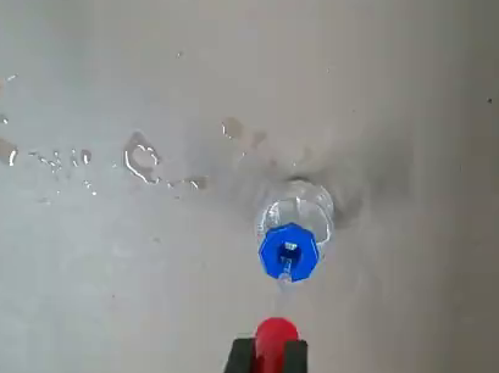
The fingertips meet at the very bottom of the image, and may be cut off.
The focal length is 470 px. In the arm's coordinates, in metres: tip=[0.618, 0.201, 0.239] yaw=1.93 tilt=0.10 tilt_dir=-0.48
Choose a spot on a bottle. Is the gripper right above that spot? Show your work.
Bottle: pixel (294, 226)
Going straight down, the gripper lands at: (300, 249)
Gap right in the picture ~ -0.003 m
Gap up in the picture ~ 0.014 m
Picture right, in the arm's axes = (cos(yaw), sin(yaw)) = (cos(1.93), sin(1.93)) = (-0.352, 0.936)
Picture up, in the arm's axes = (-sin(yaw), cos(yaw)) = (-0.936, -0.352)
Move = gap right * picture right + gap up * picture up = -0.003 * (-0.352, 0.936) + 0.014 * (-0.936, -0.352) = (-0.012, -0.008) m
Target = tip + move = (0.618, 0.201) + (-0.012, -0.008) = (0.606, 0.193) m
Distance to move = sqrt((-0.012)**2 + (-0.008)**2) = 0.014 m
Lined up (within 0.02 m)? 0.014 < 0.02, so yes
